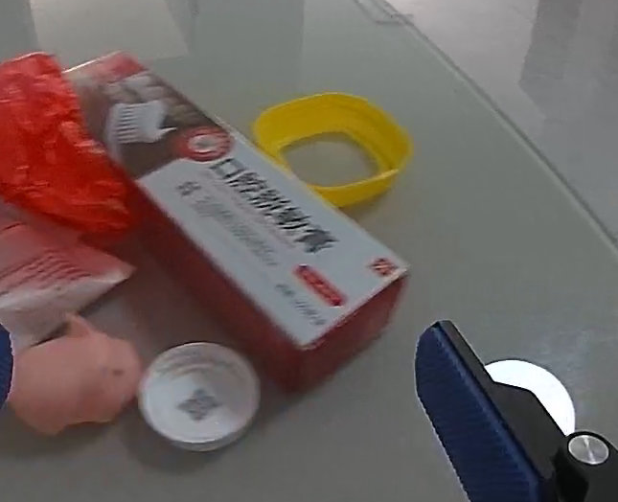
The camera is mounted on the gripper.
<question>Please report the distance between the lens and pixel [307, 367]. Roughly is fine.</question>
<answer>8 in</answer>
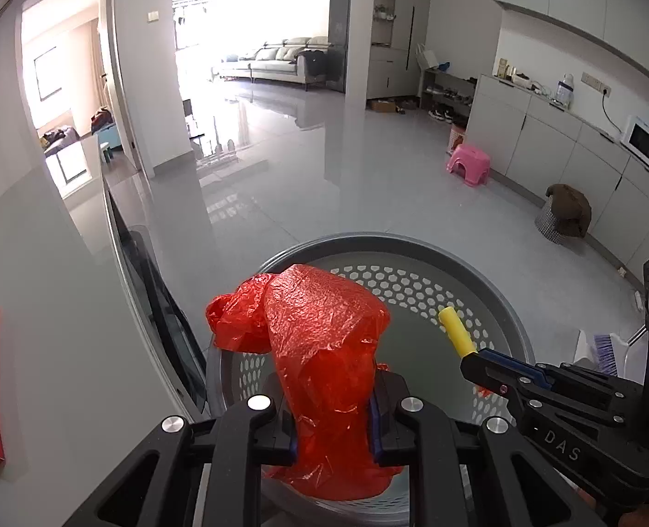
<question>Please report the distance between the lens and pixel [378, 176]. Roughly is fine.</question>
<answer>73 in</answer>
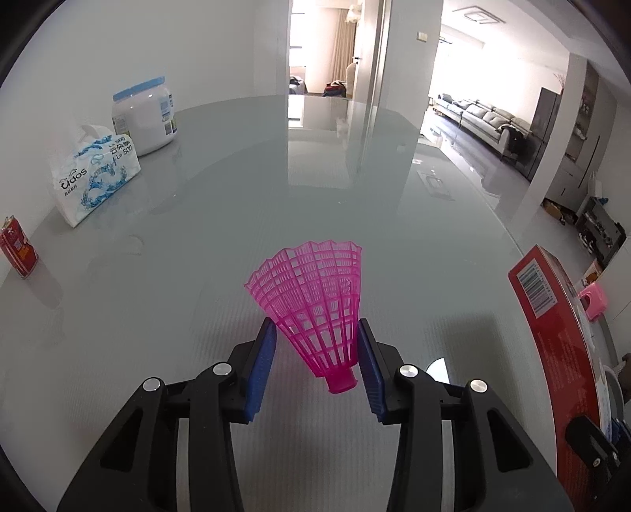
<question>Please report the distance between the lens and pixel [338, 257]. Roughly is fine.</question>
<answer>5 in</answer>
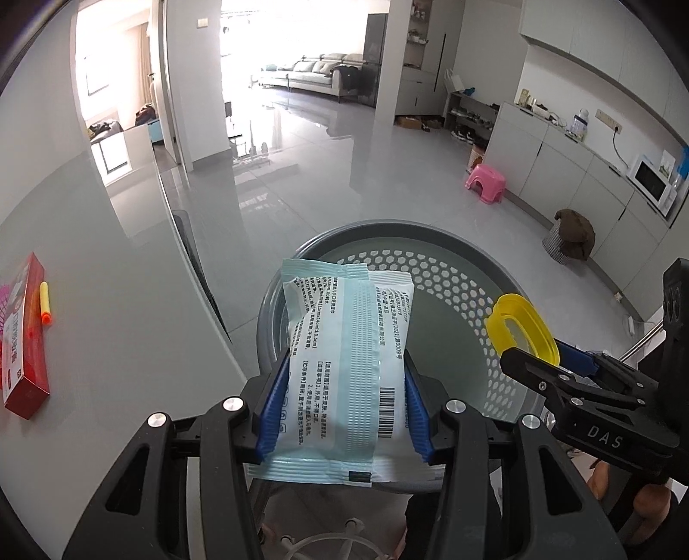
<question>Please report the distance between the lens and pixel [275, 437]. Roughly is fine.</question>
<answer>3 in</answer>
